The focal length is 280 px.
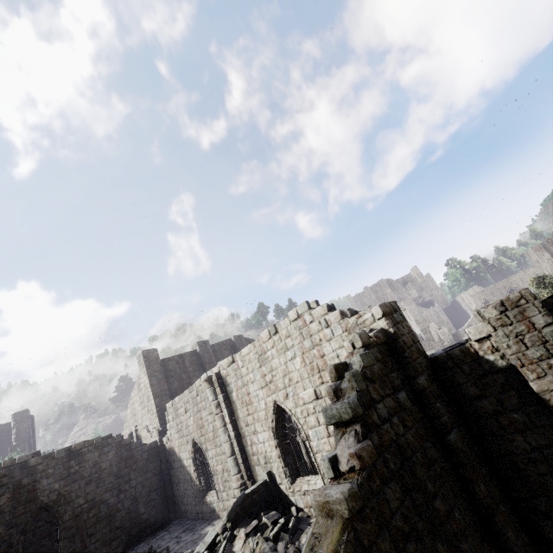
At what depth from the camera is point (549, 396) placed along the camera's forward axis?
21.7 ft

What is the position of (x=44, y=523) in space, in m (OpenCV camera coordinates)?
(-17.75, 18.88, 21.16)

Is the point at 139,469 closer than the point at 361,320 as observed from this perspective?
No

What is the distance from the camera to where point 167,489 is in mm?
18734

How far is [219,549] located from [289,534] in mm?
2487

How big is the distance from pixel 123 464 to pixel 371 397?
64.6 ft

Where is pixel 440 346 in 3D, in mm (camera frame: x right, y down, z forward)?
(27814, 11962, 46969)

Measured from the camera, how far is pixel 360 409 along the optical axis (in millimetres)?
5883

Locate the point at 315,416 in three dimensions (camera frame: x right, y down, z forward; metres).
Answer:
(1.45, 5.16, 10.23)

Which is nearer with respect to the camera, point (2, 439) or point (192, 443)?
point (192, 443)

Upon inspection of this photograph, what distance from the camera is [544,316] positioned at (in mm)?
6836

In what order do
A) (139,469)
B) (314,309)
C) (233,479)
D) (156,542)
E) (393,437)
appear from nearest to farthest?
(393,437) < (314,309) < (233,479) < (156,542) < (139,469)

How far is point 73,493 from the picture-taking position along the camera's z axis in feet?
53.4

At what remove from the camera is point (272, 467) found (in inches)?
469

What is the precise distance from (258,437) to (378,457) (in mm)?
8486

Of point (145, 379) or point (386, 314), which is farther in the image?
point (145, 379)

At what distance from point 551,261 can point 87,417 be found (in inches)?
4115

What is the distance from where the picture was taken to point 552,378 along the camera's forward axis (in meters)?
6.63

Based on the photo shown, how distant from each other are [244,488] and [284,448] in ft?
10.1

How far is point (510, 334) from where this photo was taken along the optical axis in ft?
23.5

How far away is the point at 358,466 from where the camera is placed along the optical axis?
5.19 metres

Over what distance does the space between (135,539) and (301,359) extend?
17.1 metres

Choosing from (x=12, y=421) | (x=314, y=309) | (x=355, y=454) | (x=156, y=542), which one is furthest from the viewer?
(x=12, y=421)
